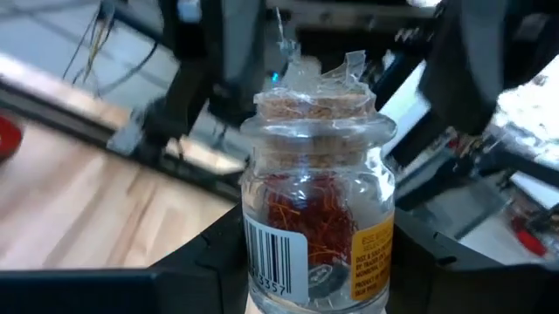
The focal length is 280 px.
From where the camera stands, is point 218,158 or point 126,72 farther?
point 126,72

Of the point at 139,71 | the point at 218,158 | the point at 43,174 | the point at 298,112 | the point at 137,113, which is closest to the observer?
the point at 298,112

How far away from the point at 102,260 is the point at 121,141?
284 millimetres

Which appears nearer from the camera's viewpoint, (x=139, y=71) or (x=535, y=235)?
(x=139, y=71)

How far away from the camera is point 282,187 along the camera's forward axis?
0.062 m

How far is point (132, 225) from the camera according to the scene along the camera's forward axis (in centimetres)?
52.0

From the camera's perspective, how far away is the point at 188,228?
0.585m

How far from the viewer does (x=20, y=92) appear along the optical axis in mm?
591

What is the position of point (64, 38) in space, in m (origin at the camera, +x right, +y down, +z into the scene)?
(-1.929, -1.074, 2.479)

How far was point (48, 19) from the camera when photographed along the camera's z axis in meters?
2.563

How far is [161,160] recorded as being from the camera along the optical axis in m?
0.662

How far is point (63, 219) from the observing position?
0.461 m

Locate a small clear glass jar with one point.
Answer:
(316,219)

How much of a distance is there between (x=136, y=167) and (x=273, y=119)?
0.656m

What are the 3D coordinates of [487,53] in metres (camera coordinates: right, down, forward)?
(0.063, -0.032, 0.085)

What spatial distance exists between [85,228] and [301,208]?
0.539 meters

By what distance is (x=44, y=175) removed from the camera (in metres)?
0.500

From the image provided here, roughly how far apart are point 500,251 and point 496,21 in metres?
5.543
